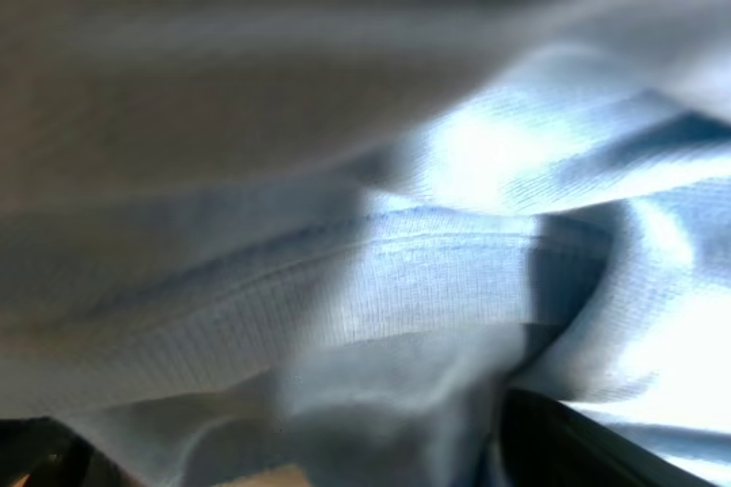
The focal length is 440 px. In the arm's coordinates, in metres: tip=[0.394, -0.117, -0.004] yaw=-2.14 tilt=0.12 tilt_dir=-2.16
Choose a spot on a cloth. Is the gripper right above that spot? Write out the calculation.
Cloth: at (264, 223)
Going straight down, the gripper lands at: (299, 400)
Error right in the image ≈ -0.007 m
Error up in the image ≈ 0.042 m
Image right, in the arm's axes = (cos(yaw), sin(yaw)) = (cos(-2.14), sin(-2.14)) = (-0.539, -0.842)
Image up, in the arm's axes = (-sin(yaw), cos(yaw)) = (0.842, -0.539)
Move = error right · image right + error up · image up = -0.007 · (-0.539, -0.842) + 0.042 · (0.842, -0.539) = (0.039, -0.017) m
Goal = tip + move = (0.394, -0.117) + (0.039, -0.017) = (0.433, -0.134) m
Length of the move = √(0.039² + (-0.017)²) = 0.043 m
Lined up (within 0.02 m)? 0.043 ≥ 0.02, so no
